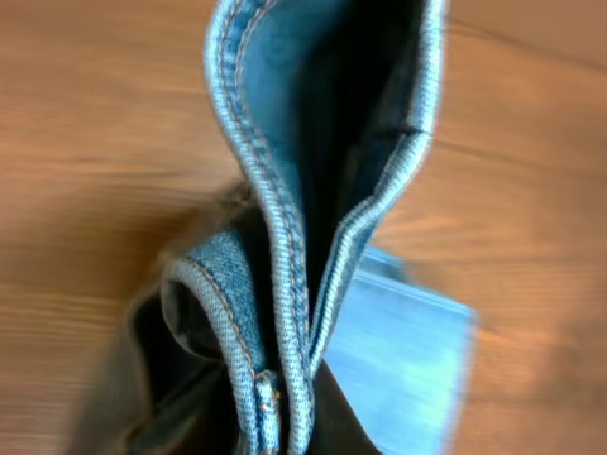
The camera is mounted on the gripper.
Q1. Tell me the distance from the camera to point (228,386). (in mm) Reply in plain English.
A1. In this image, the depth of point (228,386) is roughly 74 millimeters.

Q2. Say which is more distant from the camera: point (522,129) or point (104,389). Reply in plain English.
A2. Given point (522,129) and point (104,389), the farther one from the lens is point (522,129).

Q3. Tell me how far into the scene point (182,181) sits, measured from the camera. (in mm) Reply in plain English.
A3. Looking through the camera, point (182,181) is about 381 millimeters away.

Q4. How far off is point (491,236) from whoever took this picture? (in mm) Reply in plain English.
A4. The range from the camera to point (491,236) is 498 millimeters.

Q5. Which lies at a shorter distance from the camera: point (382,234) or point (597,171)? Reply in plain English.
A5. From the camera's viewpoint, the closer of point (382,234) and point (597,171) is point (382,234).

